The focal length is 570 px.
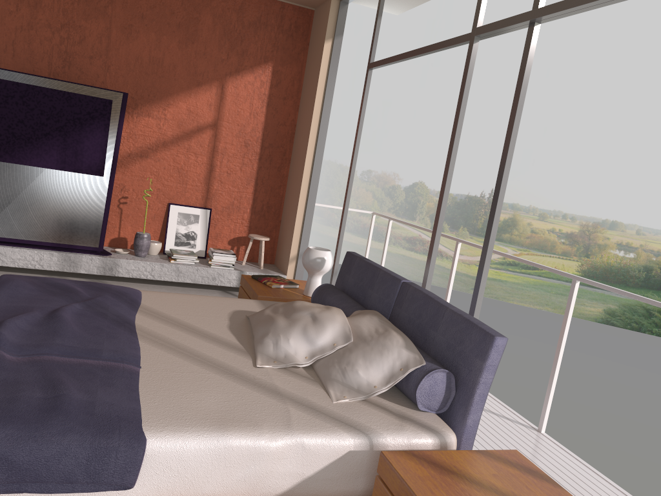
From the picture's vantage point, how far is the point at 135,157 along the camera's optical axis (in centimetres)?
598

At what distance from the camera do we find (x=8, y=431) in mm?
1624

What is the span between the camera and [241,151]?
6.32 meters

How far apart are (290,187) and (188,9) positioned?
211cm

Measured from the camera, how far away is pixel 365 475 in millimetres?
2037

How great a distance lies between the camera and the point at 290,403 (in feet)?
7.12

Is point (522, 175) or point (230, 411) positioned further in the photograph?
point (522, 175)

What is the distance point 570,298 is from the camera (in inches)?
136

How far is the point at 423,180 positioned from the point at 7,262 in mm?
18692

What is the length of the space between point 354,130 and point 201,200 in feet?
58.2

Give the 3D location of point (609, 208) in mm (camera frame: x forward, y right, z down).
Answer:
(20292, 9874, -1384)

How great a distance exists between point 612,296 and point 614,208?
10.3 ft

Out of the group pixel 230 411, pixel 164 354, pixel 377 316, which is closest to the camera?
pixel 230 411

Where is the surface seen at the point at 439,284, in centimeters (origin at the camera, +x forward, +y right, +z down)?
(2255, 431, 144)

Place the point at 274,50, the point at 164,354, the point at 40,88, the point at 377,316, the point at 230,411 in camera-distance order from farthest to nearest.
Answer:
the point at 274,50 → the point at 40,88 → the point at 377,316 → the point at 164,354 → the point at 230,411

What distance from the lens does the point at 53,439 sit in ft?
5.42

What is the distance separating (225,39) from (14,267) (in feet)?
10.1

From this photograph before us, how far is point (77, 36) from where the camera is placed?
18.4 feet

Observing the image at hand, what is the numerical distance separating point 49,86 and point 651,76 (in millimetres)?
20193

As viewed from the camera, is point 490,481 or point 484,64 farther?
point 484,64

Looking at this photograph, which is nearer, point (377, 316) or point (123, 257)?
point (377, 316)

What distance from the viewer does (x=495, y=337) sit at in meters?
2.23

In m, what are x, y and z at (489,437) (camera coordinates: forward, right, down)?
(3.38, 0.94, 1.12)
